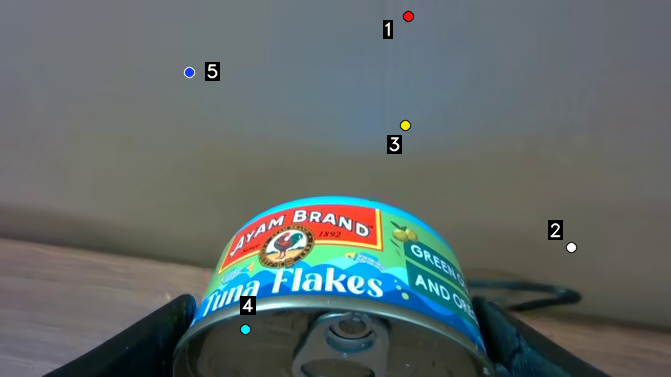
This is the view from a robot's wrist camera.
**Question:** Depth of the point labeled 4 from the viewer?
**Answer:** The point labeled 4 sits about 3.0 inches away.

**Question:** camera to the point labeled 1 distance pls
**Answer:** I'd estimate 5.9 inches.

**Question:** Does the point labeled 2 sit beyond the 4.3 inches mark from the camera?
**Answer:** yes

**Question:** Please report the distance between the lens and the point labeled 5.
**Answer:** Depth: 7.8 inches.

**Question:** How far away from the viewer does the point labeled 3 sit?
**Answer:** Looks like 7.3 inches.

